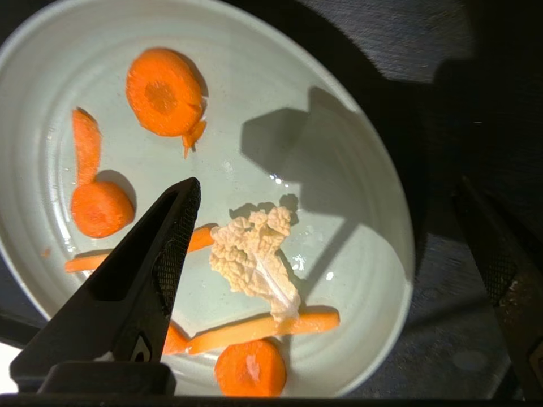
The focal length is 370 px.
Prompt: Quick one: depth of the point at (461, 26)?
Response: Approximately 12.5cm.

Prompt: What's farther from the viewpoint: the point at (515, 29) or the point at (264, 332)?
Response: The point at (264, 332).

Prompt: I want to know how far the point at (261, 161) is from the camera.
Response: Approximately 16.4cm.

Prompt: how far away is the point at (195, 69) from the camera in this shot
Response: Approximately 15.5cm.

